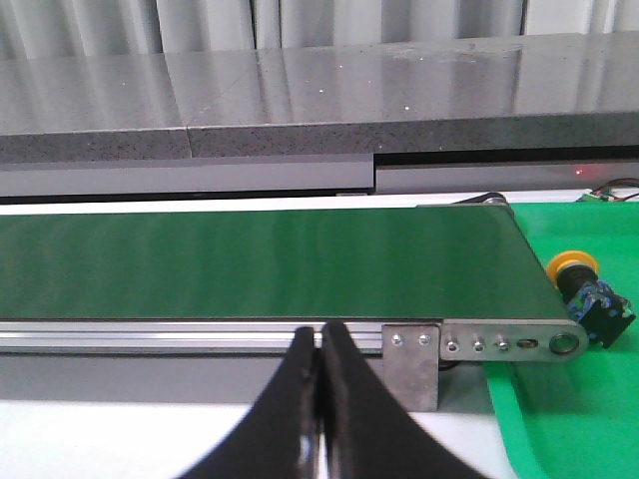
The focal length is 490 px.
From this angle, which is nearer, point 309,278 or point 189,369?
point 309,278

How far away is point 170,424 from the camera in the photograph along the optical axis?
1.055 ft

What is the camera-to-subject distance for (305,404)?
0.080 m

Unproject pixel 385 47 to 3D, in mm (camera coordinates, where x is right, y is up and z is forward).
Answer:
(143, 372, 1017)

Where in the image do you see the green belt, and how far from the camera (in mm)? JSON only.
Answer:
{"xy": [259, 264], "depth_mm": 357}

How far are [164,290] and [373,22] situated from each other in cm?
92.3

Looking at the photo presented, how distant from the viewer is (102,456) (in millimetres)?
303

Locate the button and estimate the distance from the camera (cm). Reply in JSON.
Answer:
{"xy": [580, 291], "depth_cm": 36.0}

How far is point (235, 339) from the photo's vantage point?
30.5 centimetres

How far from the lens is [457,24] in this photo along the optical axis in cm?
107.4

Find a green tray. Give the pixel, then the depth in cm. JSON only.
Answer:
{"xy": [588, 400], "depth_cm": 31.3}

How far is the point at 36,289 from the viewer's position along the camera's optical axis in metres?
0.345

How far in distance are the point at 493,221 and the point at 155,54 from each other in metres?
0.957

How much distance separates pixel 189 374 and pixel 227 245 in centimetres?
9.9

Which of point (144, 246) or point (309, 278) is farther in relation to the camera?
point (144, 246)

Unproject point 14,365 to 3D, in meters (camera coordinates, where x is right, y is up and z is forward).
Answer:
(-0.231, -0.105, 0.379)

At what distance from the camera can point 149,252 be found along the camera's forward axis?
38.3 centimetres

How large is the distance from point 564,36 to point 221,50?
739 mm

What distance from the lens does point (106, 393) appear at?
1.143 ft

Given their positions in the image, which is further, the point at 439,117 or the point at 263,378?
the point at 439,117
